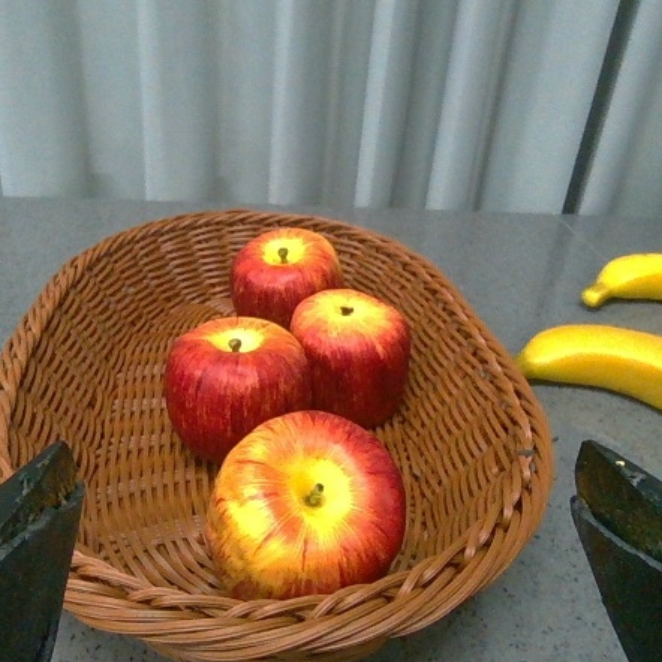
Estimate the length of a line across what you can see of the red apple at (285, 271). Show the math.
Real span ≈ 7.0 cm
Edges: (235, 310), (325, 240)
Span in pixels = √((325 − 235)² + (310 − 240)²) = 114 px
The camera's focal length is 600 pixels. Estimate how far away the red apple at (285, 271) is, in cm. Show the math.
Distance = focal length × real span / span in pixels = 600 × 7.0 / 114 = 36.8 cm
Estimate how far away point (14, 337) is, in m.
0.295
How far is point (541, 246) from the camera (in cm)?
59.5
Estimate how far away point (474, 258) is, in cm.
56.4
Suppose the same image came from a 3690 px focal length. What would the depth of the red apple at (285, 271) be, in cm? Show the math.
Distance = focal length × real span / span in pixels = 3690 × 7.0 / 114 = 226.6 cm
